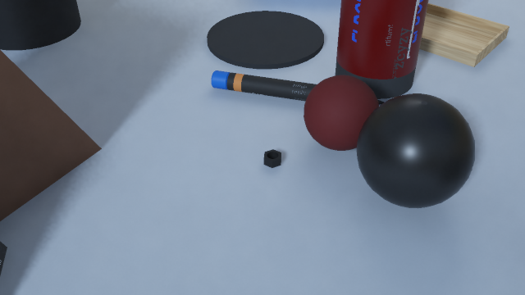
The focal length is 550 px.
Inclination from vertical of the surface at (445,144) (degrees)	40
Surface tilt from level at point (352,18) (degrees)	90
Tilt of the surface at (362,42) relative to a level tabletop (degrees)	90
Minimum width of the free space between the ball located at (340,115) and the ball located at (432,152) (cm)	0.4
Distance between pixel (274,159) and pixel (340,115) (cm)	4.5
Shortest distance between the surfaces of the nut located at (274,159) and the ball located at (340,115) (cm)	1.9
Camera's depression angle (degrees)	38
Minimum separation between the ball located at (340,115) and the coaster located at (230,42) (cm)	7.4
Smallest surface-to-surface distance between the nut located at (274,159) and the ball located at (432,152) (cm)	4.5
